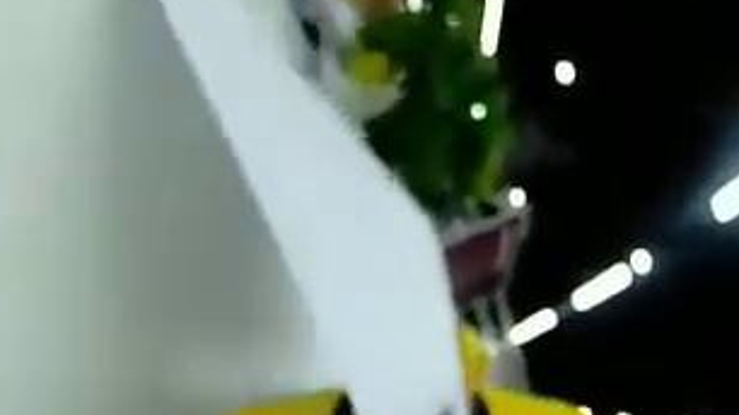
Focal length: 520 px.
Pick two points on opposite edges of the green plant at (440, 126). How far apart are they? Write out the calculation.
Physical size ~ 27.4 cm
Edge pixels: (406, 12), (463, 201)
Size in the image = sqrt((463 - 406)**2 + (201 - 12)**2) = 197 px
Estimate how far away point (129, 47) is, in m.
0.13
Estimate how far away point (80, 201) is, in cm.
8.9
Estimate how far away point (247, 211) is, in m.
0.22
